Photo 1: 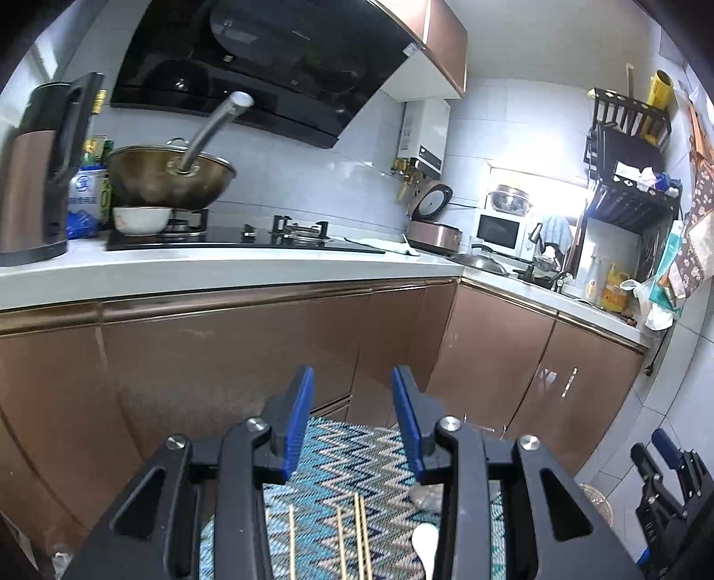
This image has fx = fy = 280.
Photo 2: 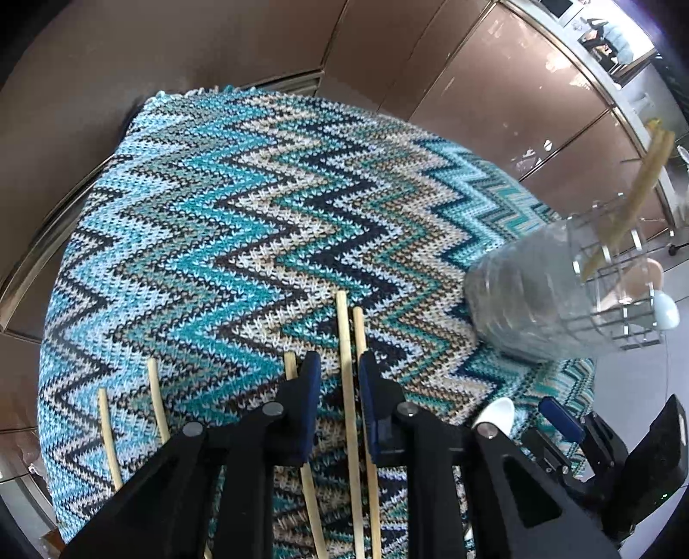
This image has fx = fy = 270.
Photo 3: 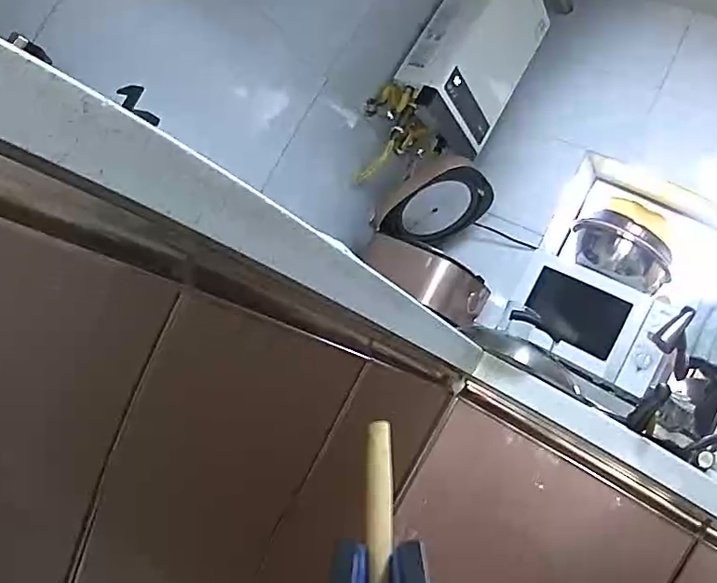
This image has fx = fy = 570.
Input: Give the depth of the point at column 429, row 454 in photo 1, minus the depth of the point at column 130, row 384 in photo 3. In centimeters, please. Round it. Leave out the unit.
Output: -31
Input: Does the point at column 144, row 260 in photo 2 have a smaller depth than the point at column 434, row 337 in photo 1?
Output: yep
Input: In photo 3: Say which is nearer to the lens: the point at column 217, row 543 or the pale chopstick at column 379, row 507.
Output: pale chopstick at column 379, row 507
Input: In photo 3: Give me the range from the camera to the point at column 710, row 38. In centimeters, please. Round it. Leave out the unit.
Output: 144
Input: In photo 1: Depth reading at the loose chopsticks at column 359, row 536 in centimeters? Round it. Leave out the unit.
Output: 30
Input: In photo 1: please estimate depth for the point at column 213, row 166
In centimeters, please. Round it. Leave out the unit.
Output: 43
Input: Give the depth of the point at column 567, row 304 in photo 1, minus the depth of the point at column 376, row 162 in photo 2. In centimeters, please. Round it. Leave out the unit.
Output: 61
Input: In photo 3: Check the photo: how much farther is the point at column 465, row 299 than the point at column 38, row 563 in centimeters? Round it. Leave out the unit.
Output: 96
